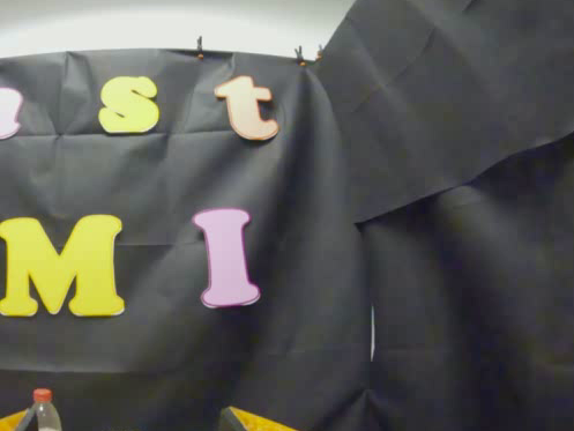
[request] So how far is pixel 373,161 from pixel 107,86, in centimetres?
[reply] My estimate is 89.0cm.
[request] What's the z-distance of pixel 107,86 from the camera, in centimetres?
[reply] 107.3cm or so.
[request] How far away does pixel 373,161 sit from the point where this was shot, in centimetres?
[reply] Looks like 109.9cm.
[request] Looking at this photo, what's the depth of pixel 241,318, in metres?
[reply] Its depth is about 0.998m.
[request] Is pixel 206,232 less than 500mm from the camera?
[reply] No.
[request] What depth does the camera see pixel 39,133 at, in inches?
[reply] About 36.7in from the camera.
